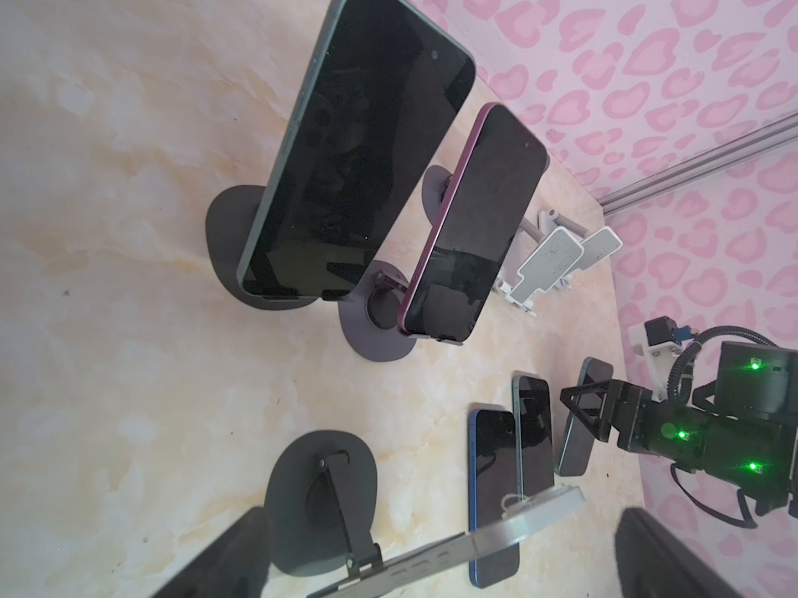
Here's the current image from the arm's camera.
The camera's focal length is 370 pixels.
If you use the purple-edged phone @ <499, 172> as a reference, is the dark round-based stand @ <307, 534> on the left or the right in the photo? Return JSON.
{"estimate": "left"}
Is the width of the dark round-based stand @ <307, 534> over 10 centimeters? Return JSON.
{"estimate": false}
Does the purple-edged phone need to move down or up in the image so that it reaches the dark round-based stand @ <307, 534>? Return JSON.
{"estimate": "down"}
